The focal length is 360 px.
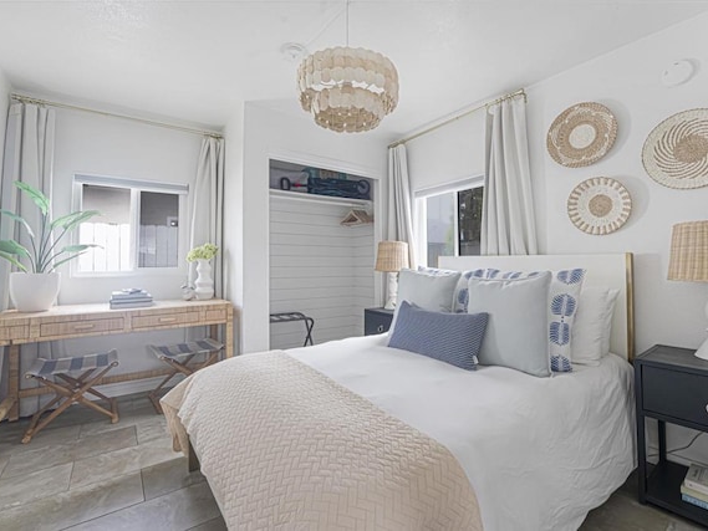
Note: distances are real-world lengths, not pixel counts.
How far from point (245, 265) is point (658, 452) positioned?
3119 mm

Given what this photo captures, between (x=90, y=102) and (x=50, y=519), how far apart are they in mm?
3088

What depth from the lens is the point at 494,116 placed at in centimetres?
287

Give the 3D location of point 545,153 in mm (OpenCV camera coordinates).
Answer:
(1443, -841, 2643)

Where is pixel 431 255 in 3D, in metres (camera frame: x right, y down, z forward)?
(0.82, -0.10, 3.75)

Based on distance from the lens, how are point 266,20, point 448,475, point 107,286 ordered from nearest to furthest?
point 448,475 < point 266,20 < point 107,286

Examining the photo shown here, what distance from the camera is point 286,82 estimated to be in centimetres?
282

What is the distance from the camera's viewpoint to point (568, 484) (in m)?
1.39

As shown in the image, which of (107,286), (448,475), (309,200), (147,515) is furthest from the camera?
(309,200)

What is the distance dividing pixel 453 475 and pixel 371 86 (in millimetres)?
1573

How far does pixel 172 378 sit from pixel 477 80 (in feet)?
12.4

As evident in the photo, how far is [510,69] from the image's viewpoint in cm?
253

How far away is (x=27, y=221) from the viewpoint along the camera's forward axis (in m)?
2.94

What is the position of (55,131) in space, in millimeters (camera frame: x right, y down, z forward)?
(-2466, -1113, 3099)

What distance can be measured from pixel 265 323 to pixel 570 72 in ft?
10.1

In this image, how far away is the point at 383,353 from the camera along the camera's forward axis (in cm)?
208

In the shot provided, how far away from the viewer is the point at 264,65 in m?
2.57

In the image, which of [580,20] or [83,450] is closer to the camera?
[580,20]

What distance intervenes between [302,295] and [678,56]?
383cm

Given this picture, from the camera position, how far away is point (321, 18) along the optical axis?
81.2 inches

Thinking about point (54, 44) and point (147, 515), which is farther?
point (54, 44)

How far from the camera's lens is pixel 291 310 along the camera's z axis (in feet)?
14.3

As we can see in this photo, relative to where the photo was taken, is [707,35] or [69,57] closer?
[707,35]
